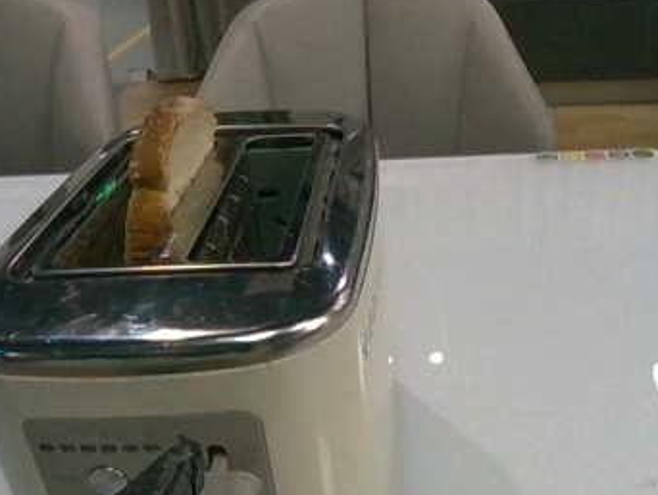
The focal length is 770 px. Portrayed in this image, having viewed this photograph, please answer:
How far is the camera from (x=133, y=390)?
262 mm

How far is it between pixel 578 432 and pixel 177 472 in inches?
16.62

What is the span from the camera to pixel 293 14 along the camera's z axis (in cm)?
105.8

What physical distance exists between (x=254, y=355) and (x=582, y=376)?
13.09 inches

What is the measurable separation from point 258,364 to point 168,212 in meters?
0.102

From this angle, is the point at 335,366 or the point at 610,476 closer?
the point at 335,366

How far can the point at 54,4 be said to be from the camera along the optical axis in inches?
43.37

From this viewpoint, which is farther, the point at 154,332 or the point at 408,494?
the point at 408,494

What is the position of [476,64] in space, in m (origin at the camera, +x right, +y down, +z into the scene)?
(0.197, -0.244, 1.015)

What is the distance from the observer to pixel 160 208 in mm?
333

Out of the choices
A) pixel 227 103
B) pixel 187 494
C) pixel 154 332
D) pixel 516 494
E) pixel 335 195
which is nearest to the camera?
pixel 187 494

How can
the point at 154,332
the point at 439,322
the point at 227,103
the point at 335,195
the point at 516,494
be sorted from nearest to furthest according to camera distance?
the point at 154,332 → the point at 335,195 → the point at 516,494 → the point at 439,322 → the point at 227,103

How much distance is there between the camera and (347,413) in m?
0.293

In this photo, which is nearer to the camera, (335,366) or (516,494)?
(335,366)

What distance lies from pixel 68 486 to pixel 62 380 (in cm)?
5.0

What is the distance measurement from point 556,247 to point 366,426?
0.419 metres

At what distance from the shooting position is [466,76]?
102.6 cm

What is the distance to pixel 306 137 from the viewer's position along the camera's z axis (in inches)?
17.01

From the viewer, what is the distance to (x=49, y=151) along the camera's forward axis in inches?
42.28

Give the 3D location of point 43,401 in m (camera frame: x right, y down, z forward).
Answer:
(-0.096, 0.052, 0.269)

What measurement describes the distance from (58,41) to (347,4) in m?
0.386

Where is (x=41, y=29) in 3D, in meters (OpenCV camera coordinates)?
(-0.379, -0.289, 1.081)

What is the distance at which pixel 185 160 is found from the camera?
35.6cm
